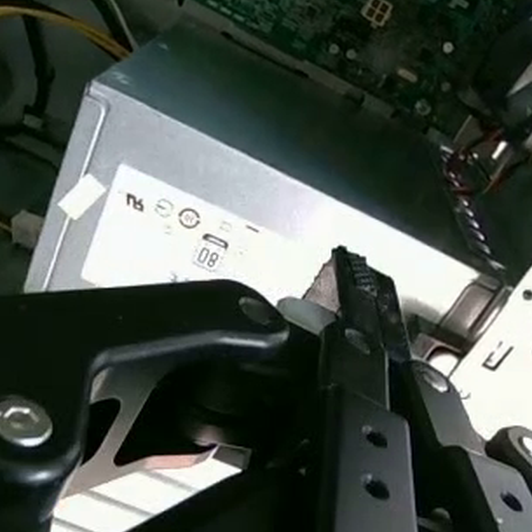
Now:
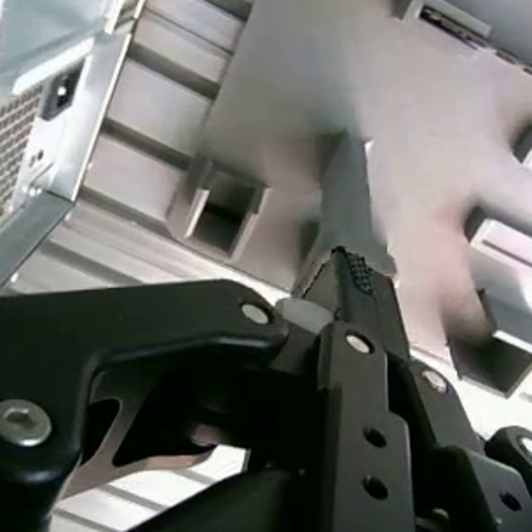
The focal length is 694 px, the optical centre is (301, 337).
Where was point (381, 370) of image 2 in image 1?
on the gripper
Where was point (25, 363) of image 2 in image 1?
on the gripper
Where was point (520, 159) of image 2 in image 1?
out of view
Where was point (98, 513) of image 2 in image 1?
out of view
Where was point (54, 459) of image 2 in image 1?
on the gripper
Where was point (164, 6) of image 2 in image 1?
hidden
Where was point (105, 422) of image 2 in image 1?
on the gripper
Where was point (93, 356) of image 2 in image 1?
on the gripper
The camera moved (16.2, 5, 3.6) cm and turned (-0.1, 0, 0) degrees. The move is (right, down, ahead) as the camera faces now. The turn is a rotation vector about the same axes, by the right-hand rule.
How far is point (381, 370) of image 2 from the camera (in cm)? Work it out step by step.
Same point in image 1: it moves with the camera, so can't triangulate
Depth by eye: about 11.8 cm
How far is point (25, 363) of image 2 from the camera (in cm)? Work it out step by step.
Same point in image 1: it moves with the camera, so can't triangulate
Depth by eye: about 8.4 cm
